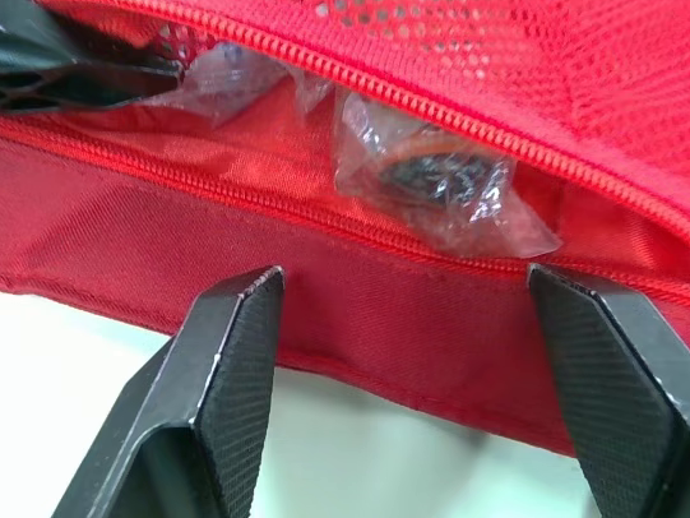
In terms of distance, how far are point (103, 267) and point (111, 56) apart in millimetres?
44

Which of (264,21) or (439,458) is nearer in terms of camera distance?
(264,21)

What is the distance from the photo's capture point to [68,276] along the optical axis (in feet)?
0.36

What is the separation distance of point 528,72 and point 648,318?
6.0 centimetres

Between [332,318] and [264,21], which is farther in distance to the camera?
[332,318]

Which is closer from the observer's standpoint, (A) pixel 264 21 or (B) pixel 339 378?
(A) pixel 264 21

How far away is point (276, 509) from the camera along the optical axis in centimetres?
10.2

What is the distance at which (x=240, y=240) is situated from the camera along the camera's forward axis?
10.7 centimetres

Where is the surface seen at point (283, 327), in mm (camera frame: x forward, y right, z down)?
(109, -14, 15)

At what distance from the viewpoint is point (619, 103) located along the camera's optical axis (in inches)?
4.25

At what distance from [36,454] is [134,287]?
0.04 m

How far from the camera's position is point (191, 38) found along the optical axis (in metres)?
0.10

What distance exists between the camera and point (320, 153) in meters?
0.11

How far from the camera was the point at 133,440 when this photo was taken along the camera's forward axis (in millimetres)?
58

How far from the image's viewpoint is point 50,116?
10.9cm

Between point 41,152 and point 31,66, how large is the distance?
2.6 cm

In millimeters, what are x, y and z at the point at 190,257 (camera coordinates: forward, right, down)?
(108, -34, -1)
